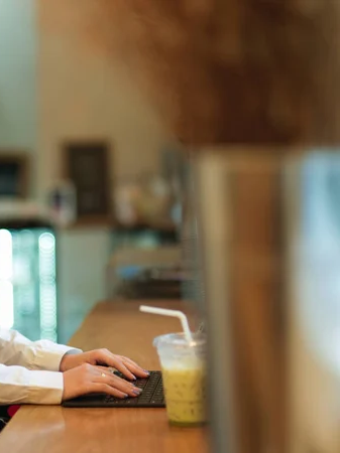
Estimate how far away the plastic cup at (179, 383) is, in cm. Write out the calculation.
Opposite edges: (181, 332), (181, 424)
Actual size ≈ 12.8 cm
Apparent size = 424 - 332 = 92 px
Focal length ≈ 1500 px
Distance from the camera = focal length * actual size / apparent size = 1500 * 12.8 / 92 = 208.7 cm
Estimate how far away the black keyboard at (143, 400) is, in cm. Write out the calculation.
Opposite edges: (61, 403), (165, 403)
Actual size ≈ 15.4 cm
Apparent size = 165 - 61 = 104 px
Distance from the camera = focal length * actual size / apparent size = 1500 * 15.4 / 104 = 222.1 cm
